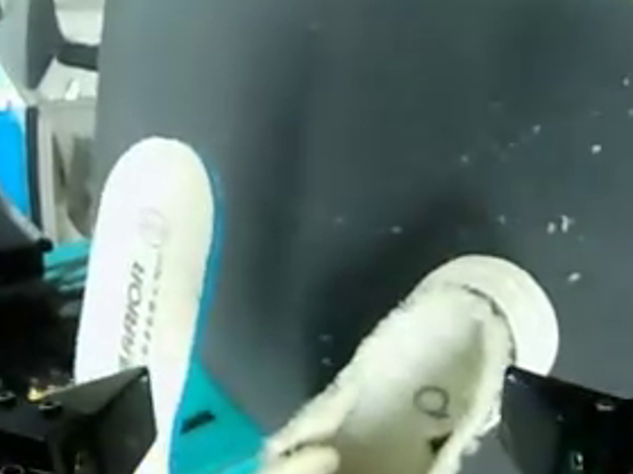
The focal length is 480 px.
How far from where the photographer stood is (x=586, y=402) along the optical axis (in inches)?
3.18

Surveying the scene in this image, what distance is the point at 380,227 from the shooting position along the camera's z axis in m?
0.27

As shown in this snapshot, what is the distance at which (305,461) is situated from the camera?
23.2cm

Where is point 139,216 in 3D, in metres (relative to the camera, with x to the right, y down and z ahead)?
(-0.059, -0.006, 0.154)

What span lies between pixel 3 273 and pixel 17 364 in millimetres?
57

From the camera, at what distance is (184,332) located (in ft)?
0.46

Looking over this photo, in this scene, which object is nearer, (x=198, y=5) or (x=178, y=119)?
(x=198, y=5)

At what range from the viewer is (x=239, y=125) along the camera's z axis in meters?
0.35

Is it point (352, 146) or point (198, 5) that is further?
point (198, 5)

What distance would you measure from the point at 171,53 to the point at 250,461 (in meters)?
0.38

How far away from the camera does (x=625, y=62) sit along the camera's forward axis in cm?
15.7

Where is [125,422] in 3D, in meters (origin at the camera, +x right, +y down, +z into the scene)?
(-0.040, 0.040, 0.091)

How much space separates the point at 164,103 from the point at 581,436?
17.04 inches

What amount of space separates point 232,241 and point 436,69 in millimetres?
223

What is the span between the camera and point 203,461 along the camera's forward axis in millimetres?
385

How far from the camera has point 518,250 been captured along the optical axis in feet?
0.70

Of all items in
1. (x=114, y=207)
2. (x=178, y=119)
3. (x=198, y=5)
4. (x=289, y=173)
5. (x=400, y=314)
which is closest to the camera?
(x=114, y=207)

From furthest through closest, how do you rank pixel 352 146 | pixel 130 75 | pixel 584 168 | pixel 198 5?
pixel 130 75 > pixel 198 5 > pixel 352 146 > pixel 584 168

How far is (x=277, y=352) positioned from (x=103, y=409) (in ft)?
0.97

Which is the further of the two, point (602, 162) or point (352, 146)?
point (352, 146)

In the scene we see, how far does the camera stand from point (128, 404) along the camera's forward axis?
9.3 cm

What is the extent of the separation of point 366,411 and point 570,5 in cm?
24.9

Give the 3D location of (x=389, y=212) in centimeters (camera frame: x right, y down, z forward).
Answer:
(4.0, -1.4, 26.5)
